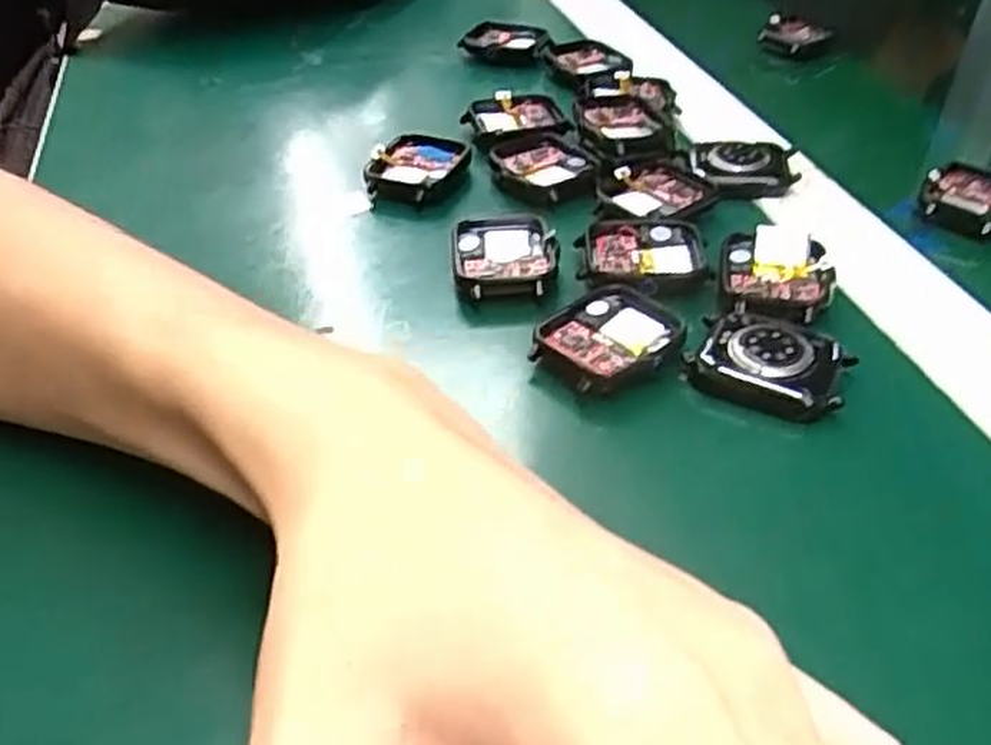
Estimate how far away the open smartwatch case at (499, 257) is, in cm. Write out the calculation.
Edges: (452, 257), (560, 257)
Physical size ≈ 4.0 cm
Apparent size = 560 − 452 = 108 px
Focal length ≈ 880 px
Distance = focal length × physical size / apparent size = 880 × 4.0 / 108 = 32.6 cm
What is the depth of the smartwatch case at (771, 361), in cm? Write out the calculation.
Edges: (684, 355), (841, 407)
Physical size ≈ 5.2 cm
Apparent size = √((841 − 684)² + (407 − 355)²) = 165 px
Distance = focal length × physical size / apparent size = 880 × 5.2 / 165 = 27.7 cm
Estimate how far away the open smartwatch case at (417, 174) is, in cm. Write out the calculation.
Edges: (362, 170), (468, 169)
Physical size ≈ 4.5 cm
Apparent size = √((468 − 362)² + (170 − 169)²) = 106 px
Distance = focal length × physical size / apparent size = 880 × 4.5 / 106 = 37.4 cm
